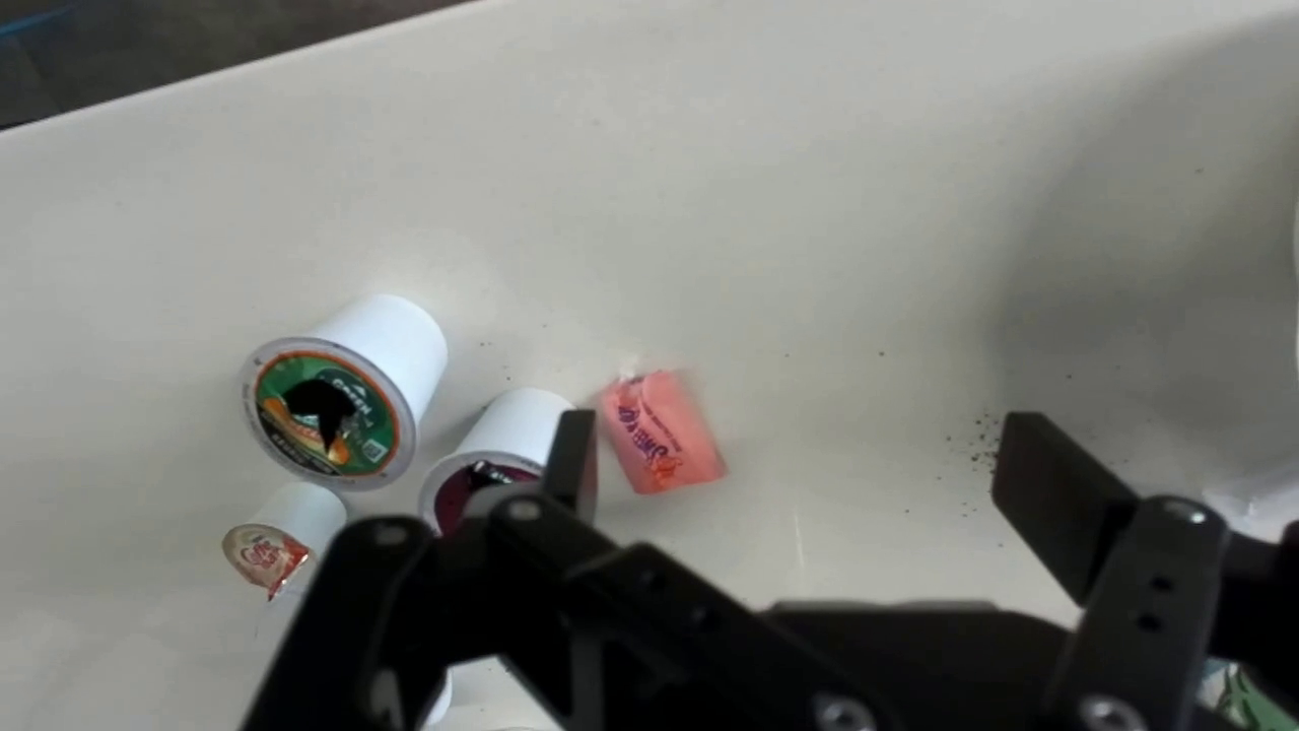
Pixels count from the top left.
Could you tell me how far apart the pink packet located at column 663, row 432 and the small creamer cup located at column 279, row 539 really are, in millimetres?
The distance is about 135 millimetres.
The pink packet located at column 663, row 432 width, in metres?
I'd estimate 0.032 metres.
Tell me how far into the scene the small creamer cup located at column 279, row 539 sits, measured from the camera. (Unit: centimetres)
Close to 25.1 centimetres.
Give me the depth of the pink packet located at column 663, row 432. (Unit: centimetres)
Approximately 24.1 centimetres.
